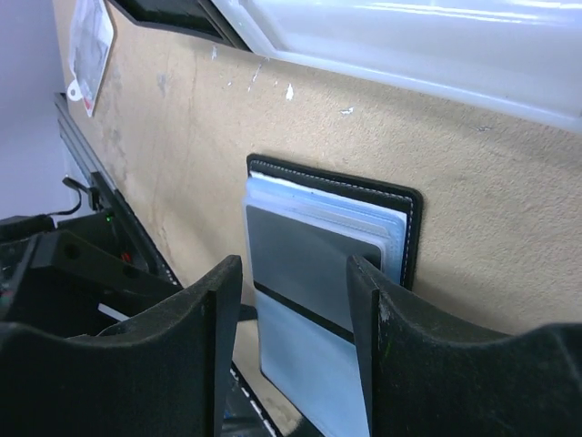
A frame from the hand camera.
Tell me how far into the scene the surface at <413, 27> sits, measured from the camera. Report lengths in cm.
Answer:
~7.6 cm
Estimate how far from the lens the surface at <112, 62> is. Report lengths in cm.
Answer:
~34.4 cm
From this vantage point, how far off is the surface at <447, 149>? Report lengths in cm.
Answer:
~11.9 cm
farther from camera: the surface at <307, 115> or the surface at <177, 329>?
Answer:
The surface at <307, 115>
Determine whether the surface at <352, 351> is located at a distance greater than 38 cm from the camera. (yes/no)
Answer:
No
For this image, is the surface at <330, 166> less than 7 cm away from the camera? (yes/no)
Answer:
No
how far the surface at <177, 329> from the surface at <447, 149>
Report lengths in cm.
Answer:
~9.9 cm
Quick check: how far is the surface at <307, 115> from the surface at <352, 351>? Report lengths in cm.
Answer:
~11.4 cm
